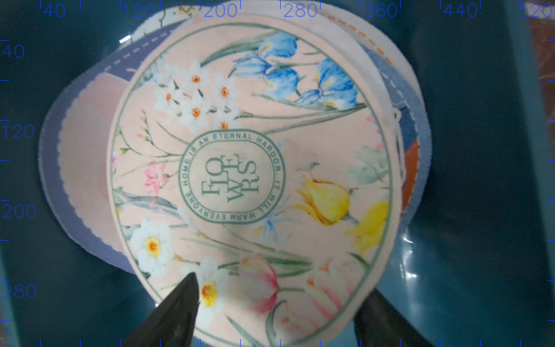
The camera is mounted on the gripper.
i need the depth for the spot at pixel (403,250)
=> About 14.4 centimetres
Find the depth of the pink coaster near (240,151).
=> About 10.9 centimetres
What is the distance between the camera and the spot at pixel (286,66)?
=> About 11.5 centimetres
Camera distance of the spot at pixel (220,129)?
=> About 11.4 centimetres
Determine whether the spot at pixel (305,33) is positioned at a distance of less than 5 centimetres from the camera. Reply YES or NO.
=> NO
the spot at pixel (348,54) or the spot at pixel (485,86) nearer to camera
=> The spot at pixel (485,86)
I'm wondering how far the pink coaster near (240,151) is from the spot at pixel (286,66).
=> About 5.4 centimetres
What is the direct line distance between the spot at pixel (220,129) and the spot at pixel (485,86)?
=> About 12.8 centimetres
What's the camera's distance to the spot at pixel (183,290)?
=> About 8.1 centimetres
